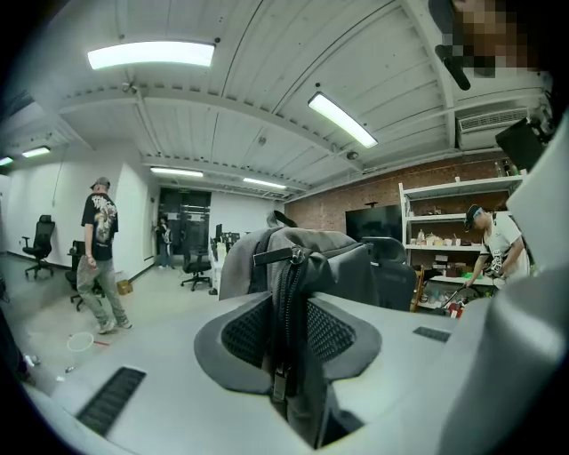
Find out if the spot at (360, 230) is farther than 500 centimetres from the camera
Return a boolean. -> false
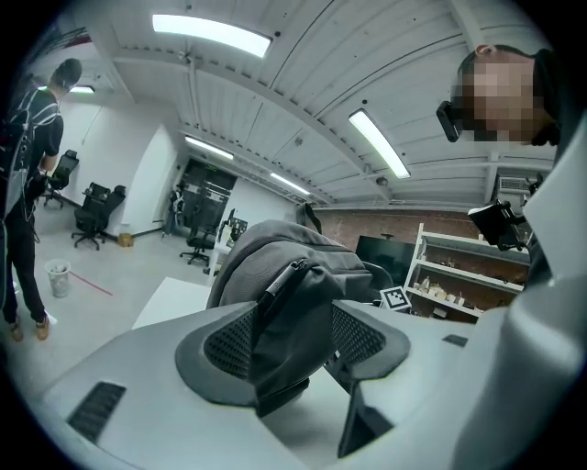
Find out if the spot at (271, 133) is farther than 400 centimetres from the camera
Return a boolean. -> false
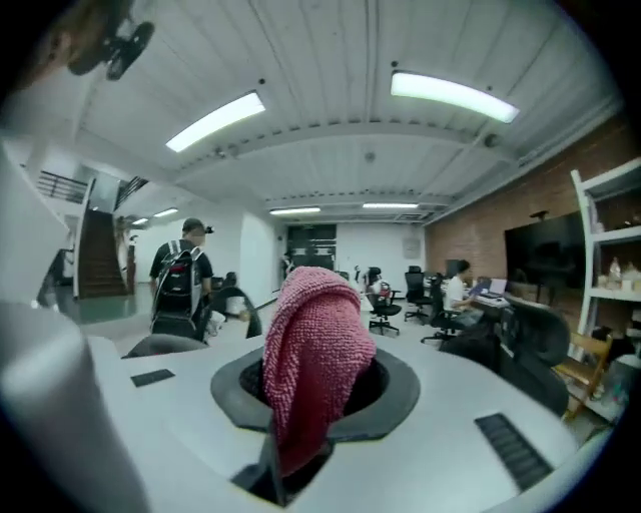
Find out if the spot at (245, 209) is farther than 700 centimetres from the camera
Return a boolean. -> false
